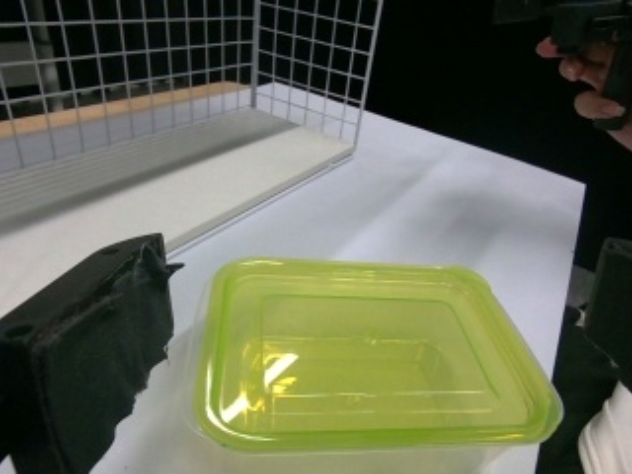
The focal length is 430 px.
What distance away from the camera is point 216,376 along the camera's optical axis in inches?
6.98

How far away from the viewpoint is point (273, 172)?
40.5 centimetres

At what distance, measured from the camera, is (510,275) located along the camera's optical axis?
0.342 metres

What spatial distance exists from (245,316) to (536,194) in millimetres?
409

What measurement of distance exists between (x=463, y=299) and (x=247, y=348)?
120 millimetres

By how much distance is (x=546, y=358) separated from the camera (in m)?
0.269

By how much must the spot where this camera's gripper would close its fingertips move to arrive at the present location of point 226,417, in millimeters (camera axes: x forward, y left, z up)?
(52, 50, -61)

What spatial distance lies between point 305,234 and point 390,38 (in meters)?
0.680

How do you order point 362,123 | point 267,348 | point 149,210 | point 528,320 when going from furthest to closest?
point 362,123 → point 149,210 → point 528,320 → point 267,348

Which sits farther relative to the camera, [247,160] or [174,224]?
[247,160]

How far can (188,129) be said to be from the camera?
0.467 meters

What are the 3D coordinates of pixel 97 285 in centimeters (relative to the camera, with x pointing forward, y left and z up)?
(6.7, 3.3, -0.7)

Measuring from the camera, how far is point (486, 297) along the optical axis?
0.759ft

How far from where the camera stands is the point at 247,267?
0.745 ft

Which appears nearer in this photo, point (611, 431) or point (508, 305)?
point (611, 431)

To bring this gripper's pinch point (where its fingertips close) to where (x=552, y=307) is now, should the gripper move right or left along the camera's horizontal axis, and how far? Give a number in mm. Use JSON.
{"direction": "right", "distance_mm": 163}

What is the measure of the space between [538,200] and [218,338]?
41.7 cm

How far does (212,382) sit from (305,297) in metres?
0.070

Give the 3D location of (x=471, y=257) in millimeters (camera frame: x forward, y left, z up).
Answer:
(356, -131, -18)

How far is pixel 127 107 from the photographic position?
0.506 metres

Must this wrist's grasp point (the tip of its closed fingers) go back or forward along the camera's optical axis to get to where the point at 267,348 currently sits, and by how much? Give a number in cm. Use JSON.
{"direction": "forward", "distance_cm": 9.6}

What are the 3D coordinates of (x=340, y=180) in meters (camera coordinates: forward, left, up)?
(0.444, -0.026, 0.058)

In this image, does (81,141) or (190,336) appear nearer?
(190,336)

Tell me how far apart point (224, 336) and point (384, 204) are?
0.256 m

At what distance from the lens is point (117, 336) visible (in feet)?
0.228

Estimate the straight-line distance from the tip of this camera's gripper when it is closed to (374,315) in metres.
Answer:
0.123

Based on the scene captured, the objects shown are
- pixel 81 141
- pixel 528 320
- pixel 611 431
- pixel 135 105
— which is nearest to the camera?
pixel 611 431
